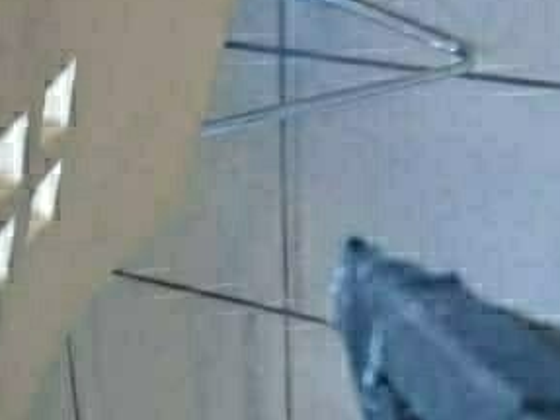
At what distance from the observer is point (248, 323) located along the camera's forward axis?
54.79 inches

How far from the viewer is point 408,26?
46.24 inches

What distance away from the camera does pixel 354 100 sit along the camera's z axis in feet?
4.029

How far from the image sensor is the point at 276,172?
1.297m

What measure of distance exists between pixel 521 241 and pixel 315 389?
31.0cm

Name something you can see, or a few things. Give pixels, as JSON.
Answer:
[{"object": "backrest", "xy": [96, 2]}]

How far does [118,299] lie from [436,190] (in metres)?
0.426

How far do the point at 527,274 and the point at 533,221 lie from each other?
2.21 inches

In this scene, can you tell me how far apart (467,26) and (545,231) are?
20.9cm

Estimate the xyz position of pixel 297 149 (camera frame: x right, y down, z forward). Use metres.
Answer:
(0.017, -0.062, 1.277)

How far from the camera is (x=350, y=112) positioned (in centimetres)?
123.8

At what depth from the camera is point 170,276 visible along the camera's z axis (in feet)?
4.620

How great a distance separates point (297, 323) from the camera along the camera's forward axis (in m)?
1.365

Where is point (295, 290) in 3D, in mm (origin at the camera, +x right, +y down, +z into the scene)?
(16, 86, 1347)

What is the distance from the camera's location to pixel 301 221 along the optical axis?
4.294ft
